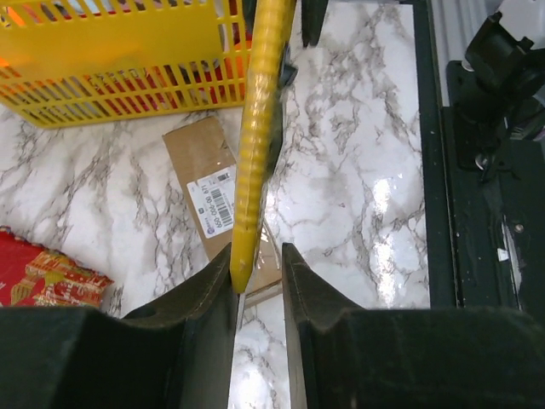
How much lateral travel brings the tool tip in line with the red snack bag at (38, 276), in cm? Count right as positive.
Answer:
-26.6
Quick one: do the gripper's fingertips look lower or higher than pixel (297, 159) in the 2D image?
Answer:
lower
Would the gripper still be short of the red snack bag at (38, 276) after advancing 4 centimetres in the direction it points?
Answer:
yes
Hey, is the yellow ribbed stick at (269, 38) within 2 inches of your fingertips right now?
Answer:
no
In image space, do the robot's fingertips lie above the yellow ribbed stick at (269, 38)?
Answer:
no
